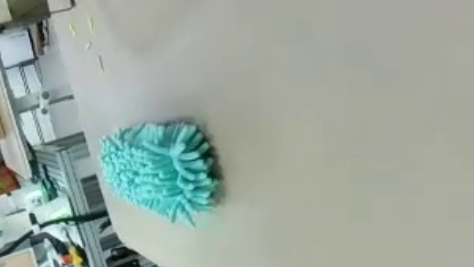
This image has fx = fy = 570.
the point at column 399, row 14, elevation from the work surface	0.0 inches.
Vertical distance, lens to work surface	8.9 inches.
